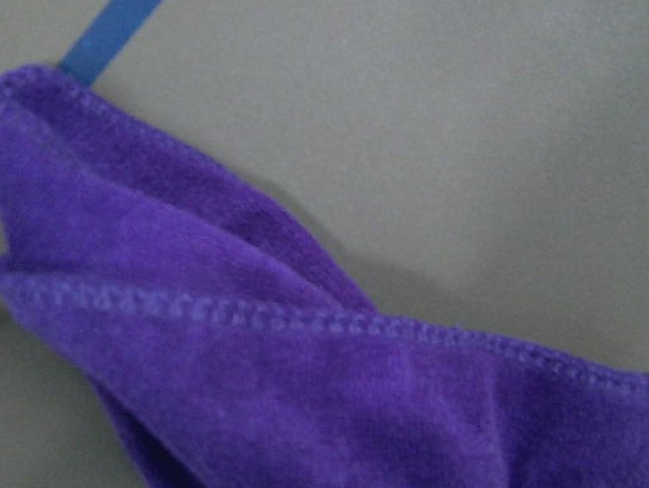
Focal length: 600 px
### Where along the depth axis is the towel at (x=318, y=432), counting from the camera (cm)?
About 13.4 cm

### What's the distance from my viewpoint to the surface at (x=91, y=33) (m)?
About 0.153 m

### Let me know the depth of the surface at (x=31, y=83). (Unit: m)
About 0.143 m

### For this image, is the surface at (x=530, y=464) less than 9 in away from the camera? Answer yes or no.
Yes

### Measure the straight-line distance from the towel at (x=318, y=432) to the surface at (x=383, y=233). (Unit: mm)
About 52 mm

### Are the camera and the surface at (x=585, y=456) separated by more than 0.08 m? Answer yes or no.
Yes

